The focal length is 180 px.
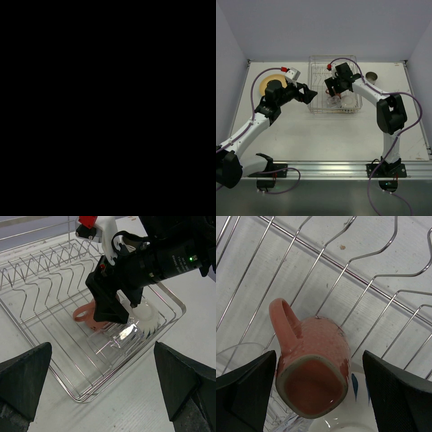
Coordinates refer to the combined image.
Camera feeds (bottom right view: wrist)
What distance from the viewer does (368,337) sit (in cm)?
22.5

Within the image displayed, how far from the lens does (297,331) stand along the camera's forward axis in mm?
139

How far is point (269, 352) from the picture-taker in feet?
0.421

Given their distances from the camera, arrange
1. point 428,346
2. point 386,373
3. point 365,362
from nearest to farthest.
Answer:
point 386,373
point 365,362
point 428,346

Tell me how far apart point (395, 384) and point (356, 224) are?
185 mm

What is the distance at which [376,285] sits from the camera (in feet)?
0.700

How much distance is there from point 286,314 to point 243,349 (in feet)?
0.386

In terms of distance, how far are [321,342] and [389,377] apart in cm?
5.3

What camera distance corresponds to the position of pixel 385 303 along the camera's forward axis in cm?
21.7

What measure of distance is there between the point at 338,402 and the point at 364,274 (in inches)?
5.94

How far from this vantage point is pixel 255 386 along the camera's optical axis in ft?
0.317

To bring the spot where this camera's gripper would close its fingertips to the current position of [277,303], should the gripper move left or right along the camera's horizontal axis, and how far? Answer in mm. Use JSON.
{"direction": "left", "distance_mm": 33}

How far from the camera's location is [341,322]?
22.2 centimetres

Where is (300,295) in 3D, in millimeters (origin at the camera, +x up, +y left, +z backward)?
(34, 29, -216)

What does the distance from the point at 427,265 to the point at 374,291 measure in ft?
0.220

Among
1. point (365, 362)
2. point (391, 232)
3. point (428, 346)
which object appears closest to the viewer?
point (365, 362)

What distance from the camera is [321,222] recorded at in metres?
0.202

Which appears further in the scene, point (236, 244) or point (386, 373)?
point (236, 244)

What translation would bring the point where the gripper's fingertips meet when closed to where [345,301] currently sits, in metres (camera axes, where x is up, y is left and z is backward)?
(0.048, -0.032, -0.068)

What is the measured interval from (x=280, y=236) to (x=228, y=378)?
177mm

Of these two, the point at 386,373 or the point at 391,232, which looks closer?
the point at 386,373

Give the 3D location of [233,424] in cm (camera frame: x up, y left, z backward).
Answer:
(-4.3, 3.9, -7.3)

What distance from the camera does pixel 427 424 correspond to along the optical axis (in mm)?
61

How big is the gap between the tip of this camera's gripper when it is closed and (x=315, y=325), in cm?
2.0

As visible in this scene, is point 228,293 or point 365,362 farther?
point 228,293

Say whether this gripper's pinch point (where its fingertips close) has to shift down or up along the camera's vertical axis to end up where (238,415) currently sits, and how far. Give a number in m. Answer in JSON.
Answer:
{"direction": "down", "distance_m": 0.021}

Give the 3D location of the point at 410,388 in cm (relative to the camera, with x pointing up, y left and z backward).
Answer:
(-2.5, -3.3, -6.8)
